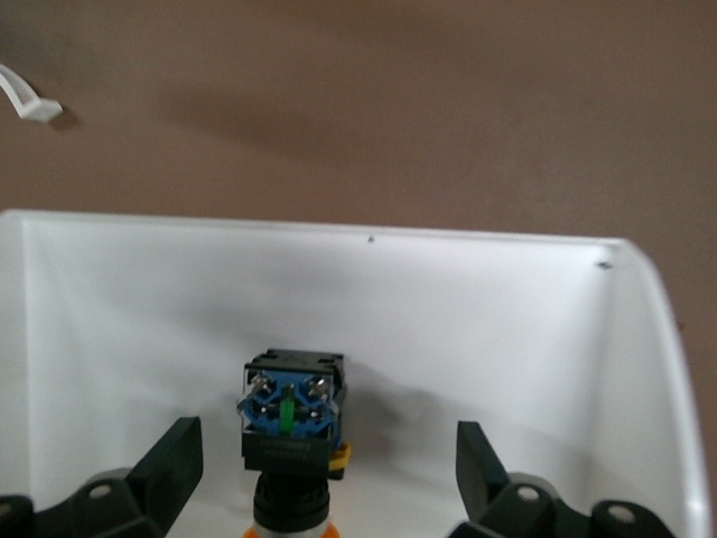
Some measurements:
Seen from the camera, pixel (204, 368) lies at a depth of 20.2 cm.
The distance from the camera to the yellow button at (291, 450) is 15.3 cm.
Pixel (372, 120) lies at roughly 37.4 cm from the camera.
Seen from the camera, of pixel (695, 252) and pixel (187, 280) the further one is pixel (695, 252).
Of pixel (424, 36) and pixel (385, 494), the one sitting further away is pixel (424, 36).
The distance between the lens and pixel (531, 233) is 37.1 cm.
